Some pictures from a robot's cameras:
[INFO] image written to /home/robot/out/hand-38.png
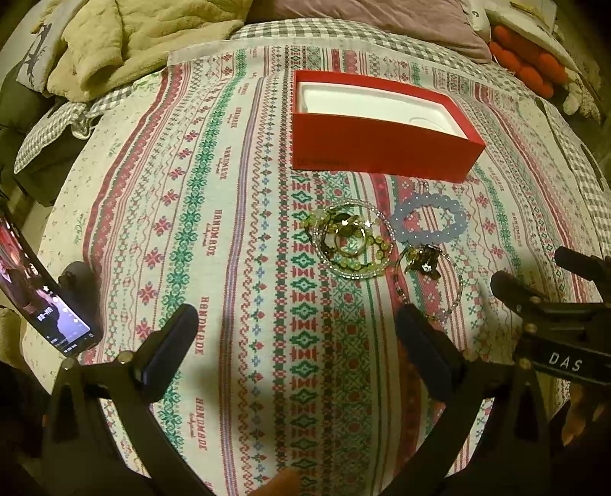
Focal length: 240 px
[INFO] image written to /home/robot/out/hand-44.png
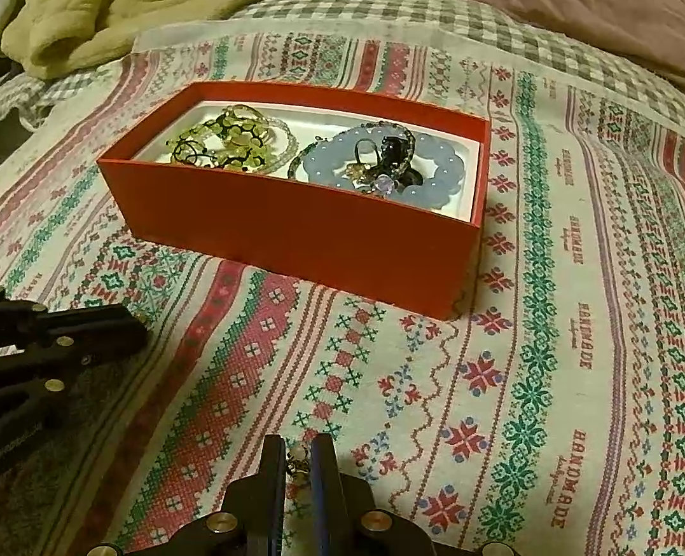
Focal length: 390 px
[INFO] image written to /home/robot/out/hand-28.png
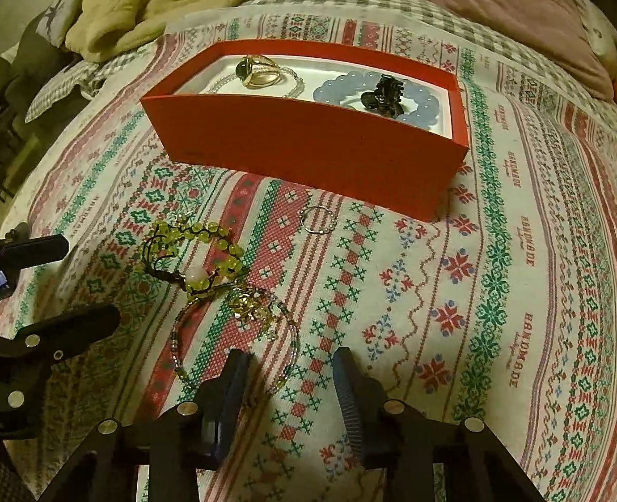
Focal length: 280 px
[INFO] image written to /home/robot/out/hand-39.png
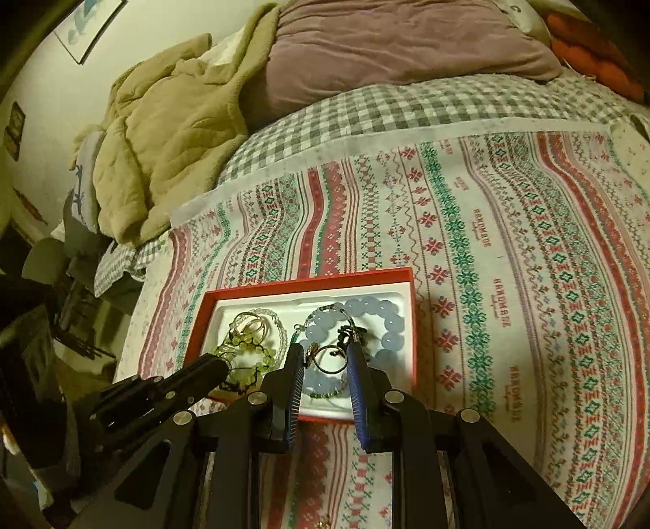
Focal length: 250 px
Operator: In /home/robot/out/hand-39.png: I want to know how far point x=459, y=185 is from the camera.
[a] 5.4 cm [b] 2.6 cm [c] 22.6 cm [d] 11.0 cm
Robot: c
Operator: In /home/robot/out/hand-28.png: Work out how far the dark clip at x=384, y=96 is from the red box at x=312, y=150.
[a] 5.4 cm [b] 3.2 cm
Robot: a
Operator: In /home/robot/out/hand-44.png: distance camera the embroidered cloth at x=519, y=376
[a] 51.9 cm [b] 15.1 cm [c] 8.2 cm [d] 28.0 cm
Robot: b
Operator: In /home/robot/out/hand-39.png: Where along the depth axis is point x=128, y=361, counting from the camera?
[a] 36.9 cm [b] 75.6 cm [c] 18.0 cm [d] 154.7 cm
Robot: a
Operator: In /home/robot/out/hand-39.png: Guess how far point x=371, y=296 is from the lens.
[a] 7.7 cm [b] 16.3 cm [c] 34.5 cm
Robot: b
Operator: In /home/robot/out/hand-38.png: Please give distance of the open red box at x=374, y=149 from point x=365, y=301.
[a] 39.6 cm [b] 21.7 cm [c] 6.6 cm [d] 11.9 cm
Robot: d
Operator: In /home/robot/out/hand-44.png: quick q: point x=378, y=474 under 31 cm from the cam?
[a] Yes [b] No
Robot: a
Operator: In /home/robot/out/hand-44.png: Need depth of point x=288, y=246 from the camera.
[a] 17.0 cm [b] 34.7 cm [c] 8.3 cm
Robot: a
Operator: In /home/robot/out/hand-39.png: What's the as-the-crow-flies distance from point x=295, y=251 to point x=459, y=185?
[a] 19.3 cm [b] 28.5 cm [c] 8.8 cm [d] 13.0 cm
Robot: a
